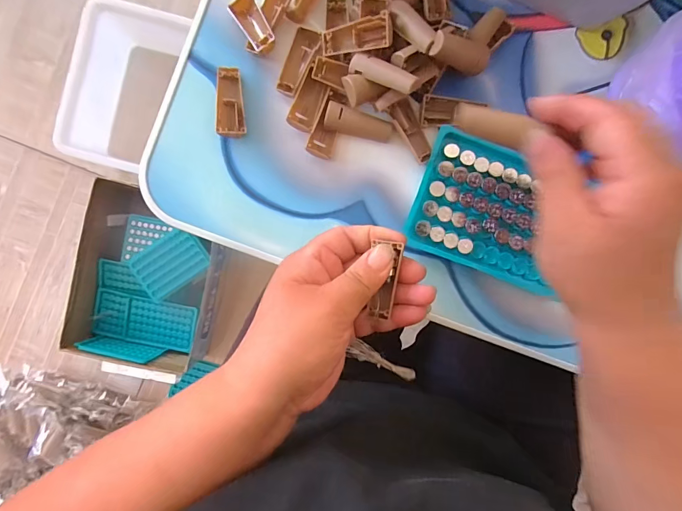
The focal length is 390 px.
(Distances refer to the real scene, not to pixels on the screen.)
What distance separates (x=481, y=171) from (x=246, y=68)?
195 mm

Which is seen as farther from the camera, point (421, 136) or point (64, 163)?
point (64, 163)

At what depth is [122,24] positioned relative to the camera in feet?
2.341

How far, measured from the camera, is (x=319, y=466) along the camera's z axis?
0.673 ft

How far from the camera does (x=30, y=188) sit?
0.802 m

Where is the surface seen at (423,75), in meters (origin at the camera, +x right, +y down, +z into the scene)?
(0.058, -0.126, 0.273)

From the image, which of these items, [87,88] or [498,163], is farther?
[87,88]

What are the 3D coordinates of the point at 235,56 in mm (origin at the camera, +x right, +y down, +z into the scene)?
(-80, -152, 295)

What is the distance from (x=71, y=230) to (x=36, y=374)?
0.961 ft

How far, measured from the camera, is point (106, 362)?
0.675 m

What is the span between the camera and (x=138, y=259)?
702mm

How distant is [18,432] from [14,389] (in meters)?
0.072

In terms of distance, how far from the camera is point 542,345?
0.278 m

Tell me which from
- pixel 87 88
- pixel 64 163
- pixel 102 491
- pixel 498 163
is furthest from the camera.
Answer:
pixel 64 163

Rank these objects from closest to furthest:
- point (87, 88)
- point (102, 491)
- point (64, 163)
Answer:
point (102, 491) < point (87, 88) < point (64, 163)

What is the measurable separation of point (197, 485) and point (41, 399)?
2.230ft

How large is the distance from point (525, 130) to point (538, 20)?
0.155 metres

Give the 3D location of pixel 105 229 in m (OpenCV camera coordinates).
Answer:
(-0.419, -0.046, 0.690)

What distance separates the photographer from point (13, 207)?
80.1 centimetres

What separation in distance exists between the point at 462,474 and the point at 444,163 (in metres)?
0.209

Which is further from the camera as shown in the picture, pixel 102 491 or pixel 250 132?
pixel 250 132

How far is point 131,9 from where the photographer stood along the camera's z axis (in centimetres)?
71.8

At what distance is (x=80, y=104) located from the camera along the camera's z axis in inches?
27.56
